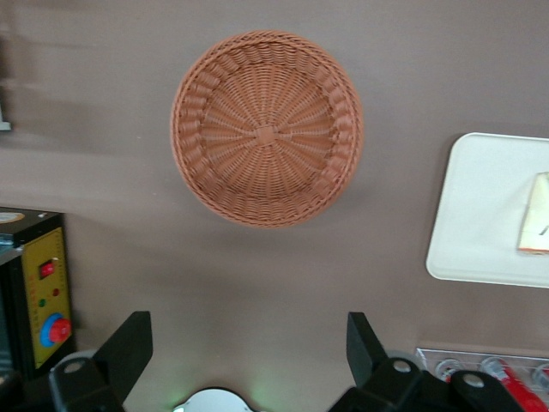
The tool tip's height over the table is 43.2 cm.
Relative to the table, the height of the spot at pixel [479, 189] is 0.0 cm.
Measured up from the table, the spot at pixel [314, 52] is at 5.3 cm.
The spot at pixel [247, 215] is 4.7 cm above the table.
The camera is 57.4 cm above the table.
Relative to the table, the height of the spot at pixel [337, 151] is 2.5 cm.
